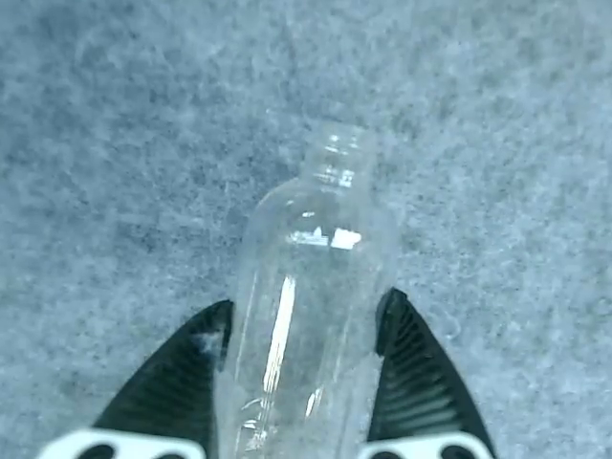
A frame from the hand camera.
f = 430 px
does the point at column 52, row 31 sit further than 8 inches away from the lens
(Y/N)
N.
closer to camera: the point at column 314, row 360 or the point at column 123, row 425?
The point at column 123, row 425.
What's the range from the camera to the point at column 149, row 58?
~4.5 inches.
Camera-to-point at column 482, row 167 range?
~5.1 inches.
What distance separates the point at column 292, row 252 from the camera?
~5.0 inches.
